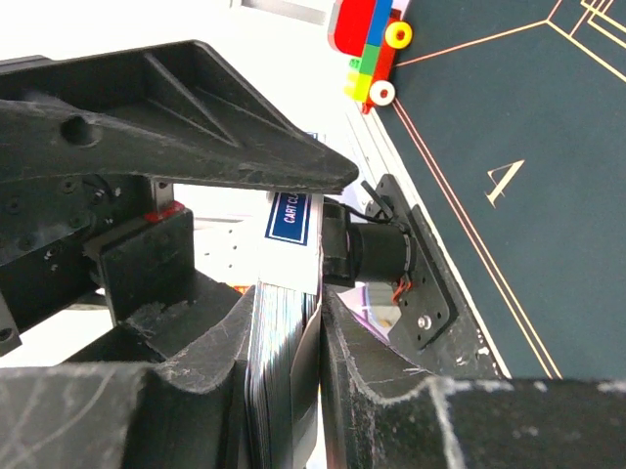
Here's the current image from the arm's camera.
whats the distance to the yellow disc seen at (400, 31) from the gripper fingers
Approx. 434 mm
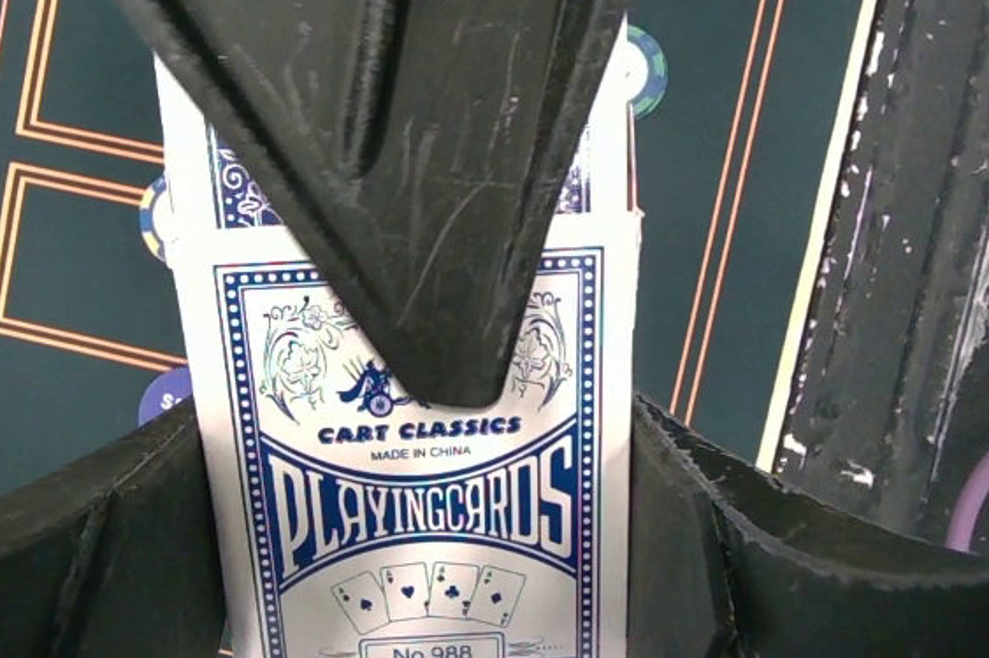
whats the distance to the card seen at (408, 585) from the gripper fingers
Approx. 40 mm
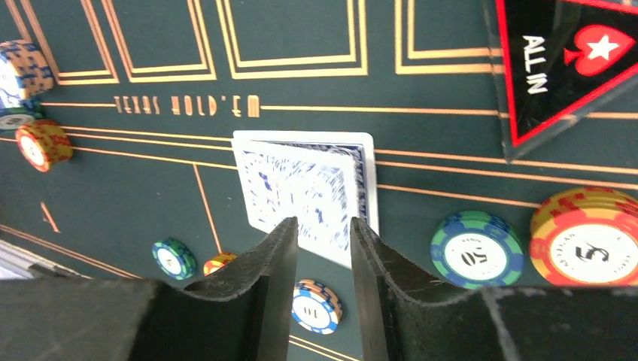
whats the distance to the card seen at (298, 180) from the gripper fingers
Approx. 50 mm
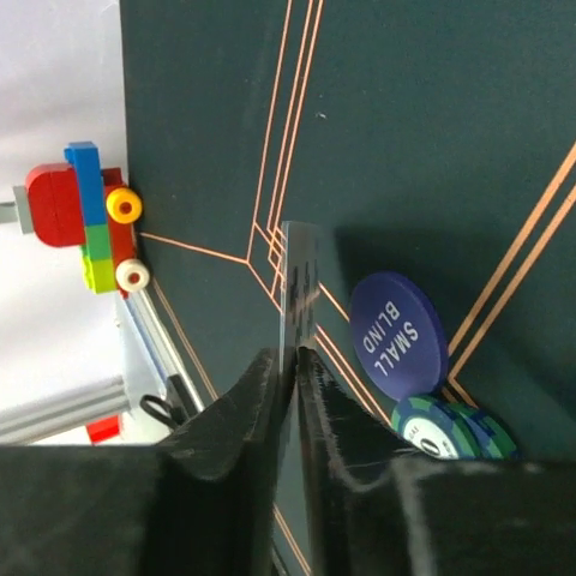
whats the distance to the yellow disc seen at (123, 198) from the gripper fingers
Approx. 327 mm
